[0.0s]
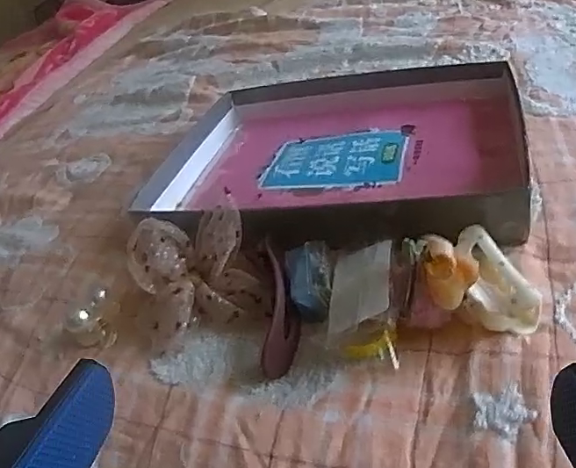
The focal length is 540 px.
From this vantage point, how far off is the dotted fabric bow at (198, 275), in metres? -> 0.370
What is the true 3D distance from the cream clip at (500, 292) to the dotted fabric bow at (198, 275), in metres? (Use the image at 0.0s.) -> 0.200
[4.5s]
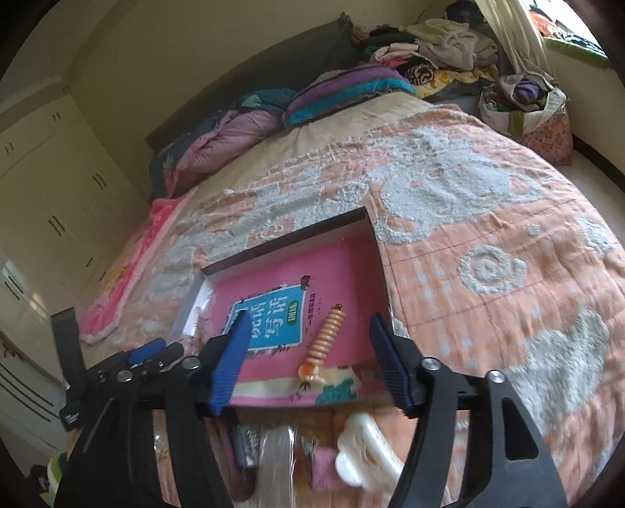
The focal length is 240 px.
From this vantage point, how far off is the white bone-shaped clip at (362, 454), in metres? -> 0.127
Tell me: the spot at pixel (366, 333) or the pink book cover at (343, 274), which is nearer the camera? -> spot at pixel (366, 333)
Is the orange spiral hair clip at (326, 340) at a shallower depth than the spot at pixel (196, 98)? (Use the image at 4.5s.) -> yes
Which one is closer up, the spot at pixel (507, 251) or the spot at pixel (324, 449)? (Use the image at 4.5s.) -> spot at pixel (324, 449)
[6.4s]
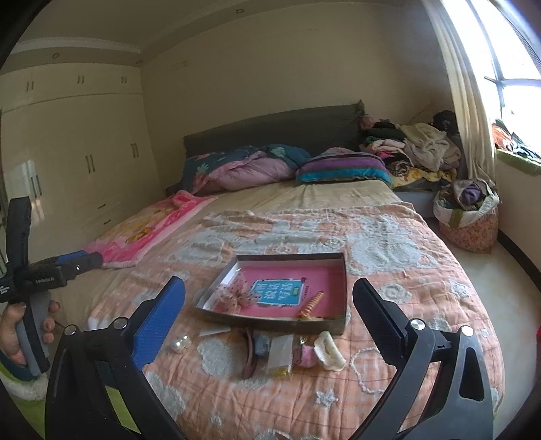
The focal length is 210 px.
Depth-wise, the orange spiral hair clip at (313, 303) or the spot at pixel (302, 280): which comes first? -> orange spiral hair clip at (313, 303)
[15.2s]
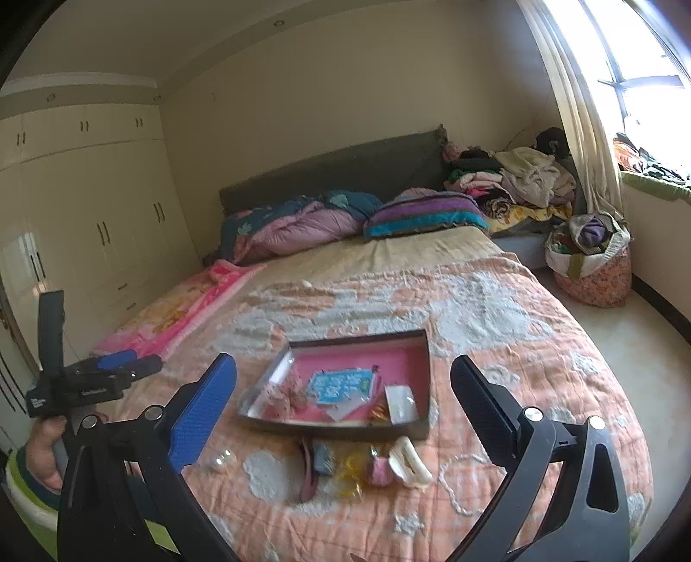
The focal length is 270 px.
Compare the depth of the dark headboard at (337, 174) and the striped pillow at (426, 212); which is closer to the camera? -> striped pillow
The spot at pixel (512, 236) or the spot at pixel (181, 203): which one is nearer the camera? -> spot at pixel (512, 236)
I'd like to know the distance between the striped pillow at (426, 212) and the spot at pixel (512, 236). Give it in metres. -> 0.670
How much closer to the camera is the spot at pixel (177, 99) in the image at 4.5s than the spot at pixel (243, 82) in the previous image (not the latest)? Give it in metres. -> 0.418
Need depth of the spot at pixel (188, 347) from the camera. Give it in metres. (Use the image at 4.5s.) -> 0.271
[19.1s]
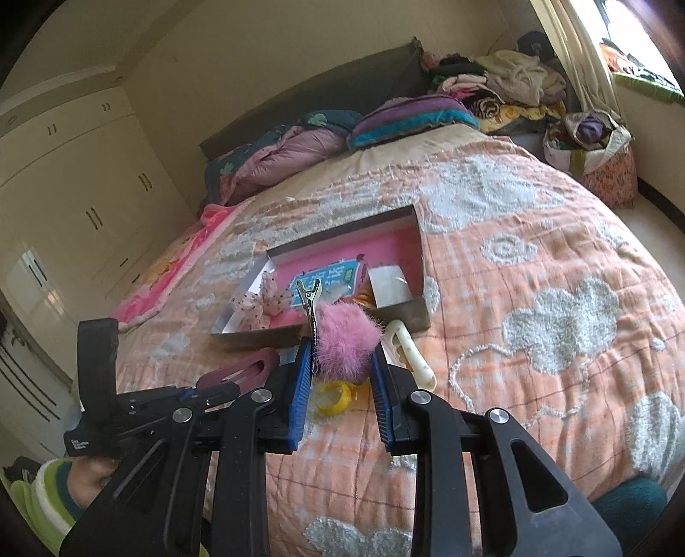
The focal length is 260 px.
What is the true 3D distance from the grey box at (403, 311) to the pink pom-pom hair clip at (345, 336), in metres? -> 0.141
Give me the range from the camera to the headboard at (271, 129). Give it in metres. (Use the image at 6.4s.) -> 2.107
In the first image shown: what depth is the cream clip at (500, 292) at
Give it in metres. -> 0.286
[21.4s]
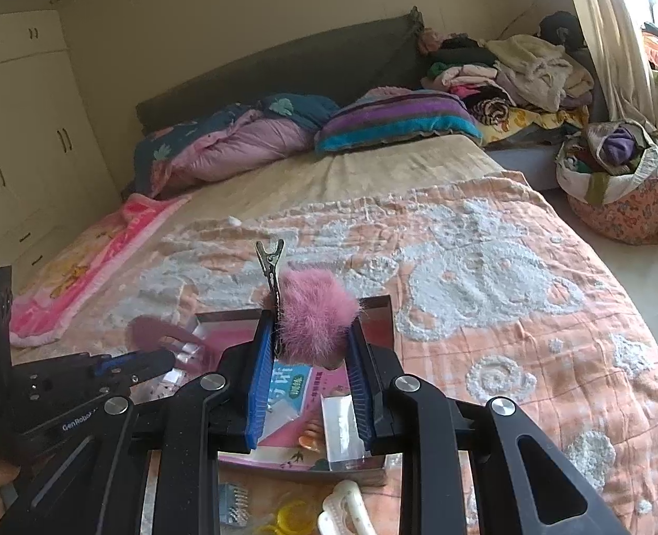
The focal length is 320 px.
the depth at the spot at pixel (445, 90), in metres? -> 1.295
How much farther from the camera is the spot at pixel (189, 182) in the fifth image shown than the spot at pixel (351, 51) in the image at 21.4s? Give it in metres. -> 0.841
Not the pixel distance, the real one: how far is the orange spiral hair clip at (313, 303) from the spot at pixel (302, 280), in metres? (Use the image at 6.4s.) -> 0.104
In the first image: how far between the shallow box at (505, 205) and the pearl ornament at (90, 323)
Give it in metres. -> 0.296
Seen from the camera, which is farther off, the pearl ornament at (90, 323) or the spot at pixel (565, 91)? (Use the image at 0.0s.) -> spot at pixel (565, 91)
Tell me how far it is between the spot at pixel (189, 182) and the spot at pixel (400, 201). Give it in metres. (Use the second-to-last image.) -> 2.884
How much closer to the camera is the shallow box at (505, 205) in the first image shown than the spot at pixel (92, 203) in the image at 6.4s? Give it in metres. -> 1.446
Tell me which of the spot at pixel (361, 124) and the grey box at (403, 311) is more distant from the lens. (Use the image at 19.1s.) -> spot at pixel (361, 124)
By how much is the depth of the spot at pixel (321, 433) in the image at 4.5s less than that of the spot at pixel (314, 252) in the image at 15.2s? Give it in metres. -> 1.295
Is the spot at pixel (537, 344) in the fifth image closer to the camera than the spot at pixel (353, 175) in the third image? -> yes
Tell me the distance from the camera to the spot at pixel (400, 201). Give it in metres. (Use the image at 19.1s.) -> 0.525
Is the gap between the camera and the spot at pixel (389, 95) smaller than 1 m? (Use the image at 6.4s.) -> no
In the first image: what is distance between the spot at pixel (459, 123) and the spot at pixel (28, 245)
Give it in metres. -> 0.438
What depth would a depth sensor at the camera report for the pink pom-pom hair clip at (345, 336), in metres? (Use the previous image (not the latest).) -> 0.114
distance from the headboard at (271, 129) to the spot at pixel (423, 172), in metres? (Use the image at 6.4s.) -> 1.594
